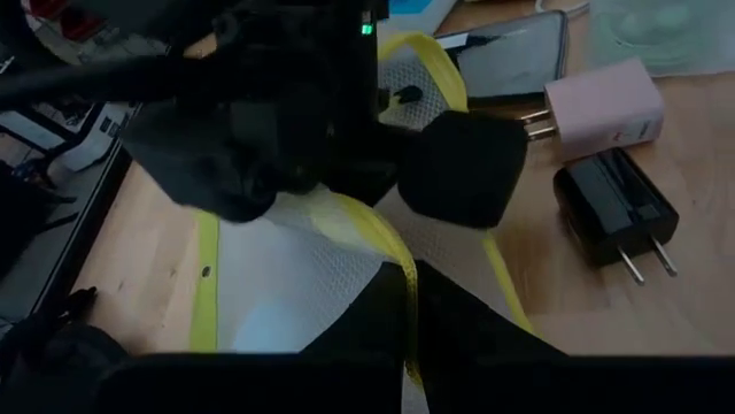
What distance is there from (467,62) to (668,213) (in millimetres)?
170

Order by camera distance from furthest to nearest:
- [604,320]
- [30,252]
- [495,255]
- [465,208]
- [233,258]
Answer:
1. [30,252]
2. [233,258]
3. [495,255]
4. [604,320]
5. [465,208]

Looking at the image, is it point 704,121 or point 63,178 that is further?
point 63,178

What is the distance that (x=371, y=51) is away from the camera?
16.0 centimetres

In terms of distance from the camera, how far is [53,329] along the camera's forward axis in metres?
0.335

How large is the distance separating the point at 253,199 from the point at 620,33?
0.244 meters

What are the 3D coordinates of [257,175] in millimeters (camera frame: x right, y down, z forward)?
(-36, -11, 119)

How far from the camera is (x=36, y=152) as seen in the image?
3105mm

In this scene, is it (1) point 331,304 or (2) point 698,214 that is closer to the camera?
(2) point 698,214

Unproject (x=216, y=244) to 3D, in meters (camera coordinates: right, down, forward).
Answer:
(-0.126, 0.028, 0.303)

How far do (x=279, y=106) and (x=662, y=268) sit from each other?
17.0cm

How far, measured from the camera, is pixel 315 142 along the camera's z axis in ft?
0.441

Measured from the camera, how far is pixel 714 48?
7.69 inches

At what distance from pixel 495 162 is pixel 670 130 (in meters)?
0.119

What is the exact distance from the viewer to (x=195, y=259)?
0.313m

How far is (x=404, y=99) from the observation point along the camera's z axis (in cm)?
23.7

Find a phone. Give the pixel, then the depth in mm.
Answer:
(517, 58), 247 mm

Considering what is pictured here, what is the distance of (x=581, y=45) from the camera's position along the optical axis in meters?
0.237
